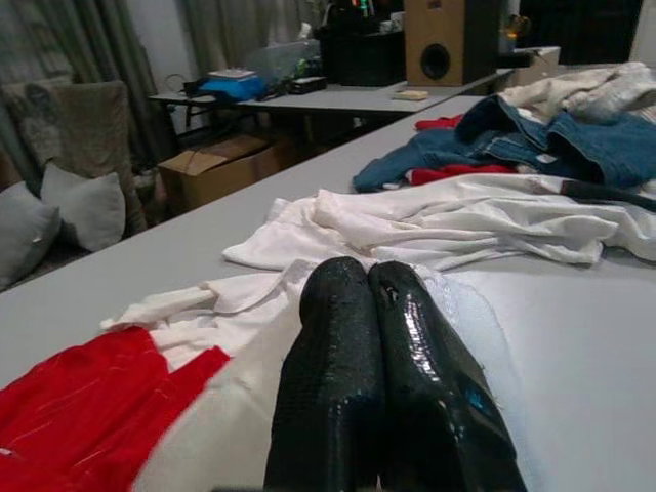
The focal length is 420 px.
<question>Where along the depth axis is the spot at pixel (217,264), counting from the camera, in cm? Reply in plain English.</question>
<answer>Seen from the camera, the spot at pixel (217,264) lies at a depth of 52.3 cm.</answer>
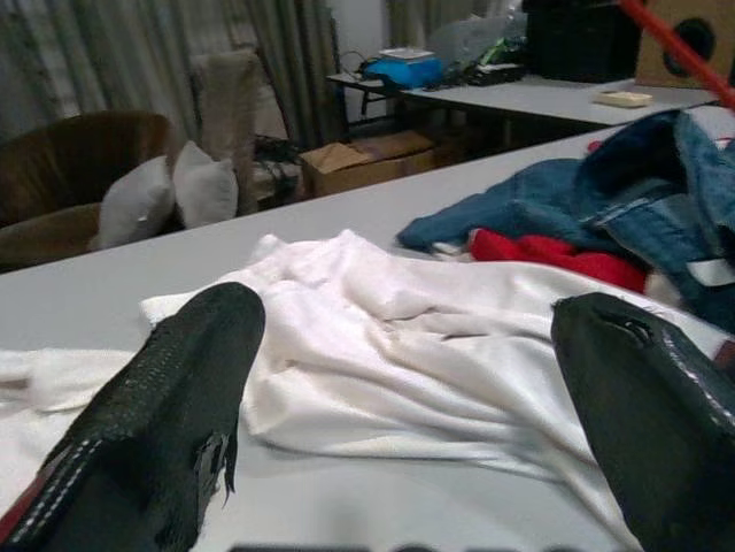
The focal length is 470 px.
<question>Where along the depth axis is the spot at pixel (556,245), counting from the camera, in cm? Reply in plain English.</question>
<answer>Seen from the camera, the spot at pixel (556,245) lies at a depth of 34.6 cm.</answer>
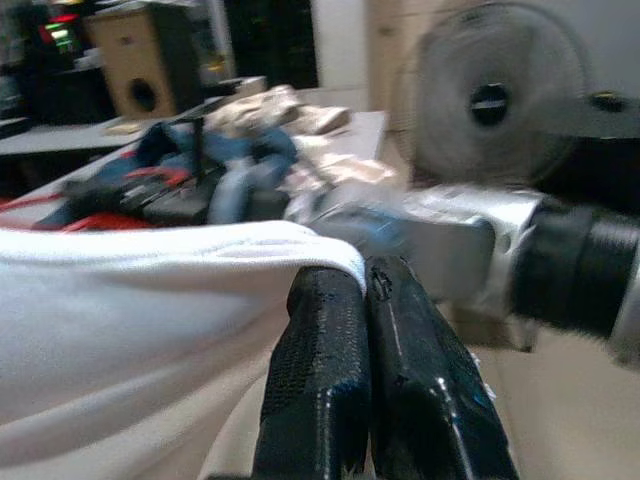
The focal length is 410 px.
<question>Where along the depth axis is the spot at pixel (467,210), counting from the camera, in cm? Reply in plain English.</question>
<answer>Seen from the camera, the spot at pixel (467,210) lies at a depth of 20.7 cm.</answer>
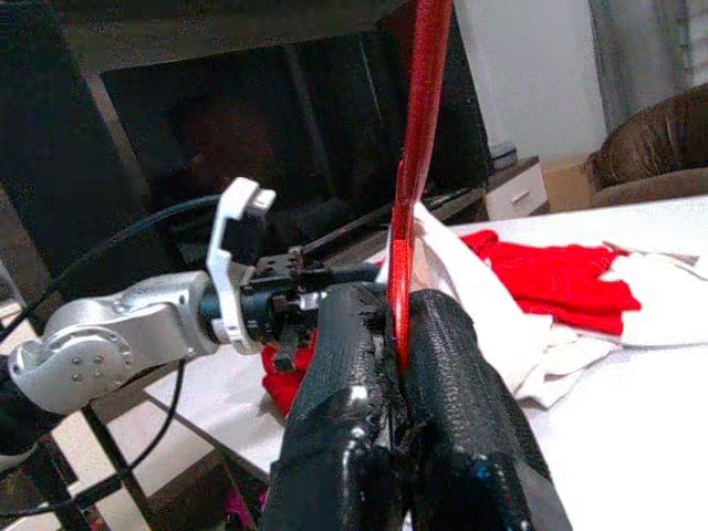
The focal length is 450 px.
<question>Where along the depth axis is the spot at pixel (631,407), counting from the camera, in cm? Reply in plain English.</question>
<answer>Seen from the camera, the spot at pixel (631,407) lies at a depth of 31.4 cm.</answer>
